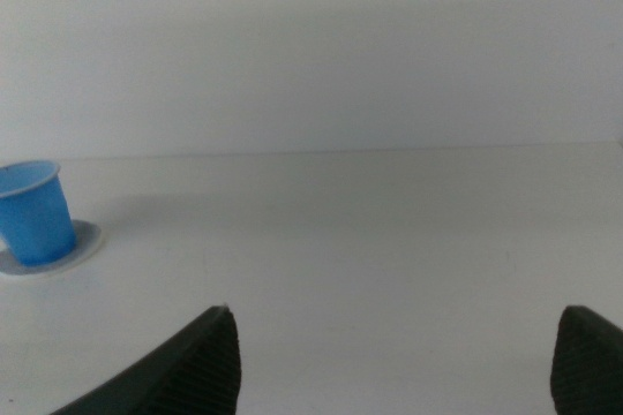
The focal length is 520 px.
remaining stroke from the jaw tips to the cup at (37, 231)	0.310 m
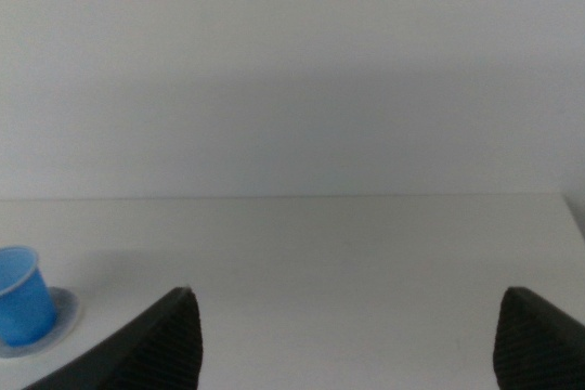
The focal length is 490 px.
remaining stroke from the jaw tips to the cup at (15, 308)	0.276 m
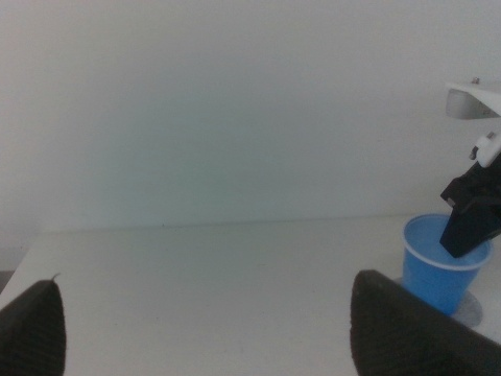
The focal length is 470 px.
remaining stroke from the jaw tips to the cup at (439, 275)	0.245 m
